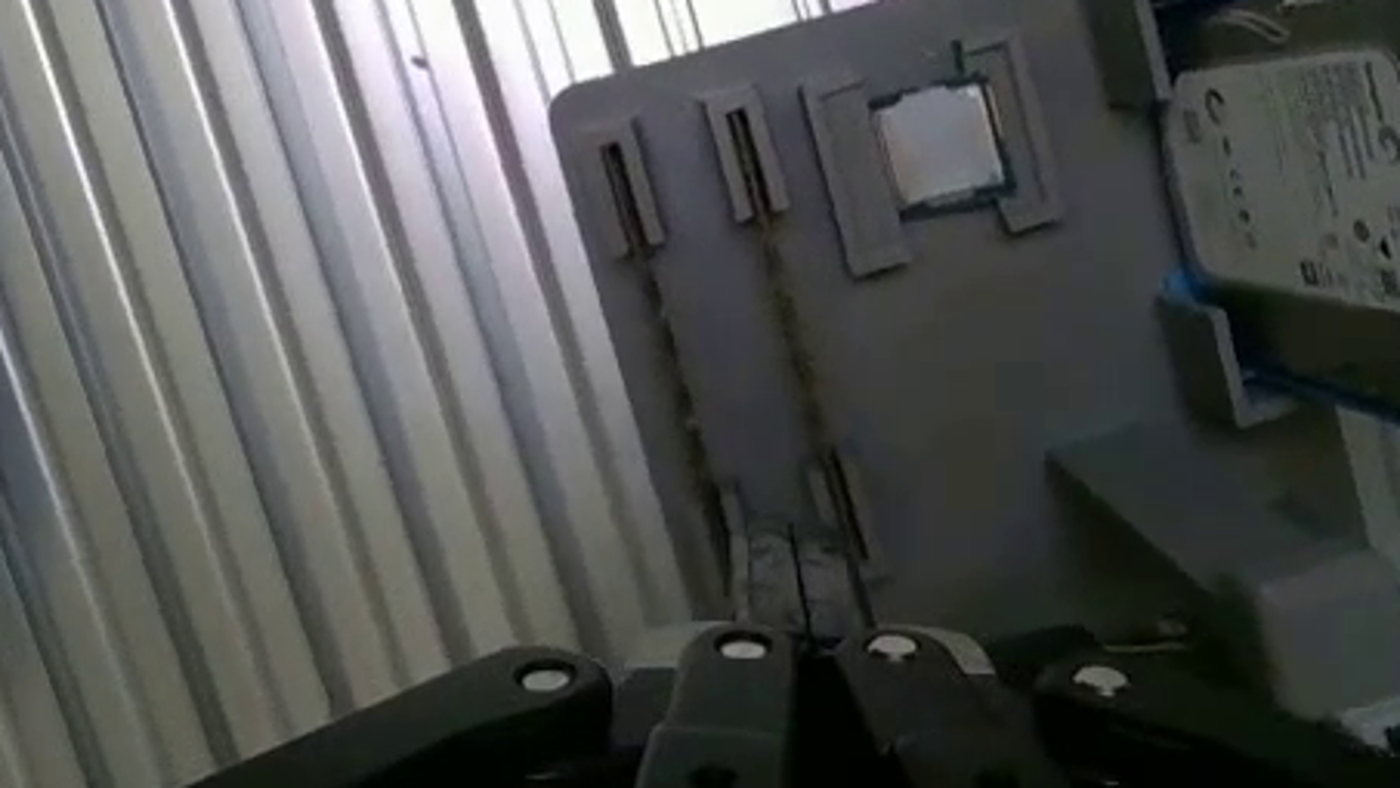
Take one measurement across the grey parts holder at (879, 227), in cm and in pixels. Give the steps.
Actual span ≈ 16.7 cm
Opposite edges: (638, 410), (1176, 268)
Apparent span = √((1176 − 638)² + (410 − 268)²) = 556 px
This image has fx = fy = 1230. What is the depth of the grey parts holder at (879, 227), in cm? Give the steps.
Distance = focal length × actual span / apparent span = 1230 × 16.7 / 556 = 36.9 cm
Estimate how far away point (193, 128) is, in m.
0.361
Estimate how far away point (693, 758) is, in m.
0.097
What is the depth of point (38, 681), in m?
0.374
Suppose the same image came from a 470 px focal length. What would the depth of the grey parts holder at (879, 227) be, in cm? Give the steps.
Distance = focal length × actual span / apparent span = 470 × 16.7 / 556 = 14.1 cm
